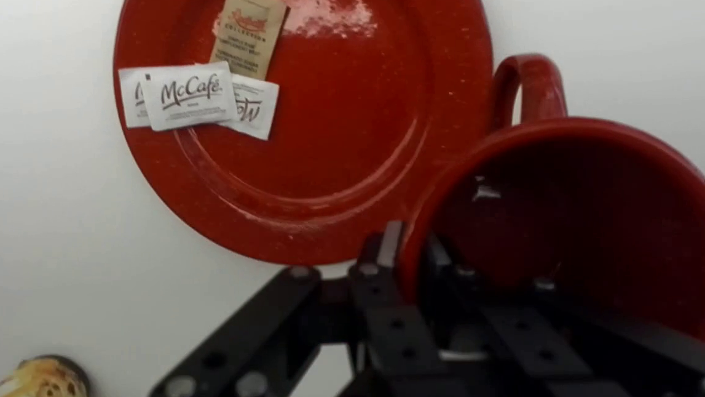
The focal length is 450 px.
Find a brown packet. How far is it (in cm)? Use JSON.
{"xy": [253, 12], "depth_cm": 31.1}
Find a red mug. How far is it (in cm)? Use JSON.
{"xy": [570, 203], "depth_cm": 18.7}
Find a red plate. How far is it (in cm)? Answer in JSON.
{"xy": [382, 68], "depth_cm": 31.2}
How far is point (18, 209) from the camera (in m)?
0.395
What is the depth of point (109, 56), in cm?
33.9
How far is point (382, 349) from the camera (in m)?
0.092
